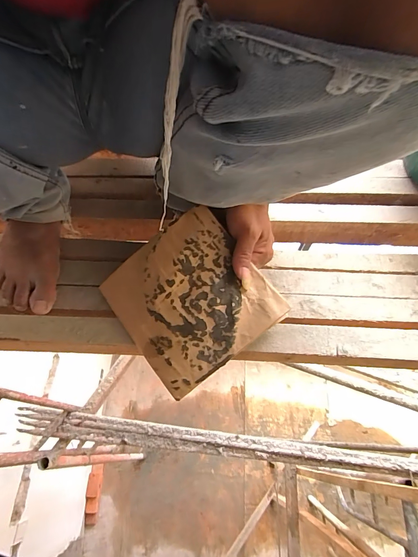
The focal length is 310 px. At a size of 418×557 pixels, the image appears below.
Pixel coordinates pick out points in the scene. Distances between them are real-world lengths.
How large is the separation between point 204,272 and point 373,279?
0.252 m

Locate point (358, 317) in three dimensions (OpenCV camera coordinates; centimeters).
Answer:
(19.8, 5.4, 41.9)

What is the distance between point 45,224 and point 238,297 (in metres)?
0.270

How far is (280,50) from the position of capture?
0.408 feet

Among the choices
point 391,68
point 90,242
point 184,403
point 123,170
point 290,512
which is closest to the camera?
point 391,68

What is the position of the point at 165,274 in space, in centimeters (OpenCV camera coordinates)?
(-5.1, -0.3, 36.8)

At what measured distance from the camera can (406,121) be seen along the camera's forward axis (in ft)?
0.416

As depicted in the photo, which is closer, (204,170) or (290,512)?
(204,170)

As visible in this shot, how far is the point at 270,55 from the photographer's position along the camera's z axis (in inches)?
4.96

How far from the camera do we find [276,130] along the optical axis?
5.74 inches

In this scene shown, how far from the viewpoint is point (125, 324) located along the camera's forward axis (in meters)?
0.381

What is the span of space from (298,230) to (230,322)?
8.53 inches

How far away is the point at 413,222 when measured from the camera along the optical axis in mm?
486

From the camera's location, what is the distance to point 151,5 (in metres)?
0.177

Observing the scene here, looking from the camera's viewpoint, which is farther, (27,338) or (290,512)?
(290,512)

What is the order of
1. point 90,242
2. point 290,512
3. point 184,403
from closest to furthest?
1. point 90,242
2. point 290,512
3. point 184,403

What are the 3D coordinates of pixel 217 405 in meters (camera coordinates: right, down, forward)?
(0.077, 1.138, 2.703)

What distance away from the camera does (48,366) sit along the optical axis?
1.658 metres

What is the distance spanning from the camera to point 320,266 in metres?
0.466

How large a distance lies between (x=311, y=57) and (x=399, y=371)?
4.278 ft

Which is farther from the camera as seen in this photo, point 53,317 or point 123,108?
point 53,317

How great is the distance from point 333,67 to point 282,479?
2.117 meters

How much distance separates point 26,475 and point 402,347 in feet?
5.949
